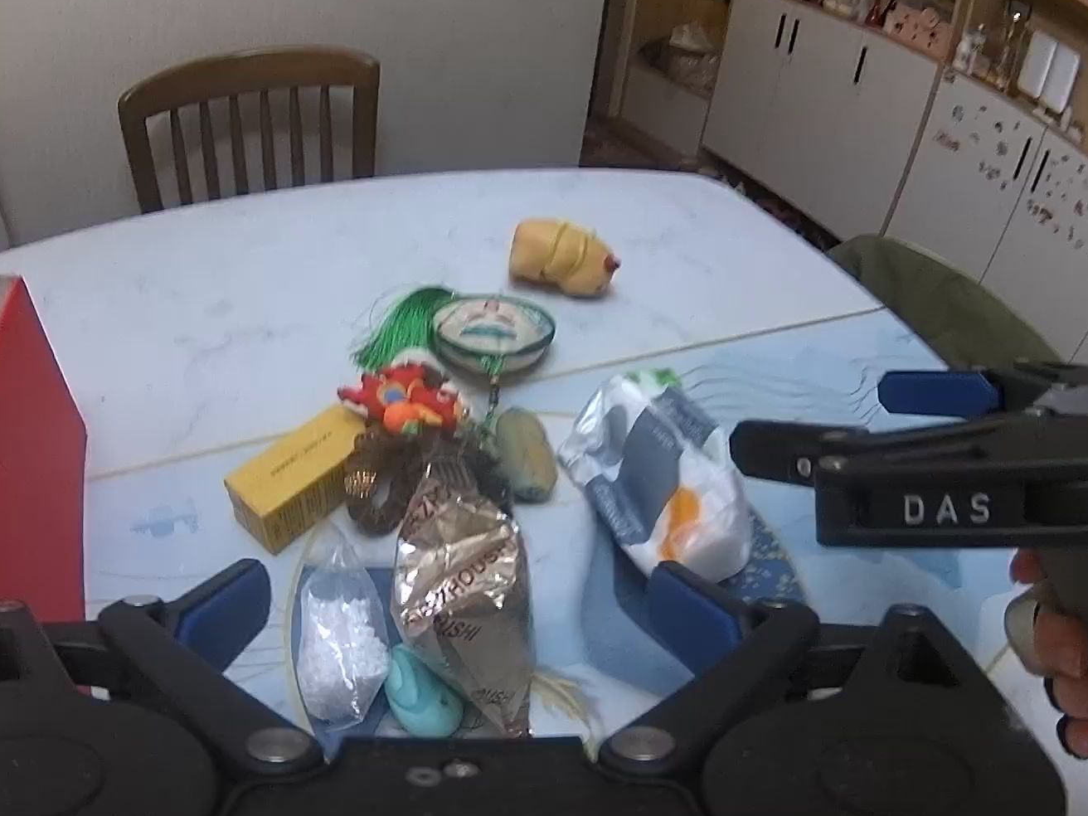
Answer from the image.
Input: Need to know the nearer one: the box at [289, 487] or the tan squishy toy.
1. the tan squishy toy
2. the box
Output: 2
Input: How long is it, the tan squishy toy?
1. 0.017 metres
2. 0.069 metres
3. 0.034 metres
Output: 2
